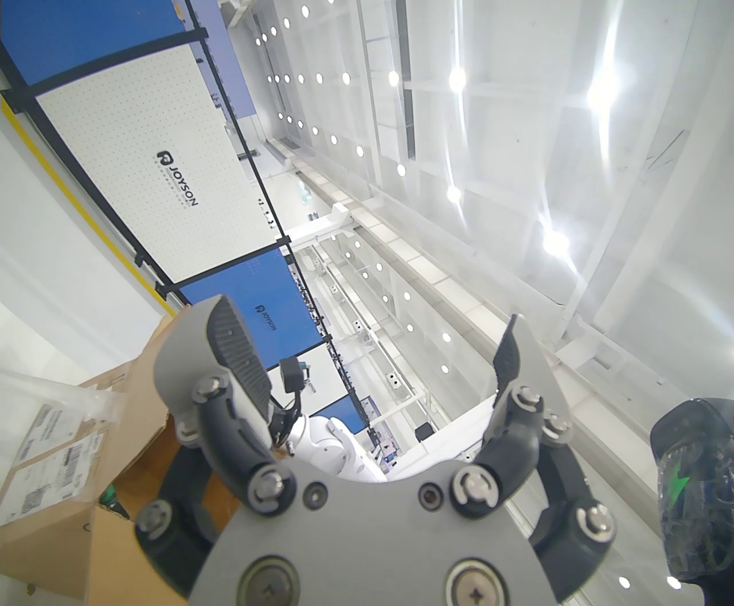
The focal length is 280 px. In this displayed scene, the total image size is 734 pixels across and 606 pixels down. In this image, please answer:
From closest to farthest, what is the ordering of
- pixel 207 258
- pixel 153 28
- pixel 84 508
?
pixel 84 508
pixel 153 28
pixel 207 258

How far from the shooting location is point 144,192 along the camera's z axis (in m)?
1.894

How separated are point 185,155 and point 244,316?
5.141 ft

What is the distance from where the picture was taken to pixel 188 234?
2.196m

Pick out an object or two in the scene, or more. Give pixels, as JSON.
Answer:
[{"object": "box", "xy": [64, 528]}]

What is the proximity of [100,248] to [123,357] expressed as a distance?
0.797 metres

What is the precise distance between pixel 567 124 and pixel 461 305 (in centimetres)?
524.2

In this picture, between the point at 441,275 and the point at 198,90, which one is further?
the point at 441,275

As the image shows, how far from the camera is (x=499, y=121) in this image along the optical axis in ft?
20.457

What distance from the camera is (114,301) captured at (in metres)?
1.667

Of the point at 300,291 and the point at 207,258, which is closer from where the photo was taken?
the point at 207,258

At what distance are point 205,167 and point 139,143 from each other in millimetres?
413

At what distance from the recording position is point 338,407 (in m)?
4.816

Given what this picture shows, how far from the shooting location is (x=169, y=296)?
241.0 cm

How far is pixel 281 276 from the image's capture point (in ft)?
9.220

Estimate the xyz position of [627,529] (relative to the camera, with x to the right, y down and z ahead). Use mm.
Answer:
(5830, 5207, 5547)

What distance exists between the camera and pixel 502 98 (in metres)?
5.897

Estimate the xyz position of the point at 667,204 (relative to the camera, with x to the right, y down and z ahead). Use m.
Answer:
(4.784, -1.616, 4.065)
